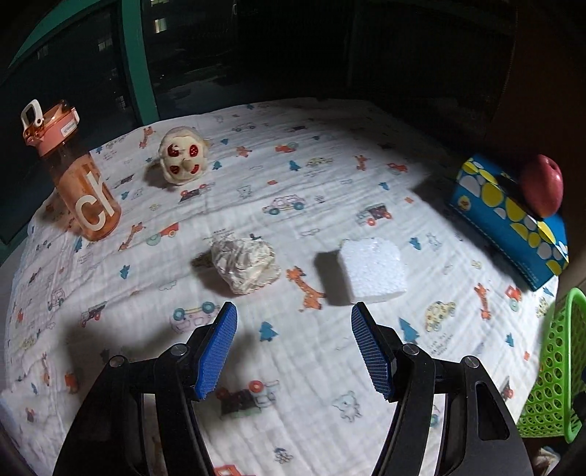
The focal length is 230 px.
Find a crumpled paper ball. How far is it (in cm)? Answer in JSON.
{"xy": [246, 264], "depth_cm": 17.2}
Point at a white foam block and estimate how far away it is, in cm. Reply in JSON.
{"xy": [373, 270], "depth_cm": 19.9}
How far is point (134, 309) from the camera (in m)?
0.191
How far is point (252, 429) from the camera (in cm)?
13.5
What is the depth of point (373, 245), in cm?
21.4
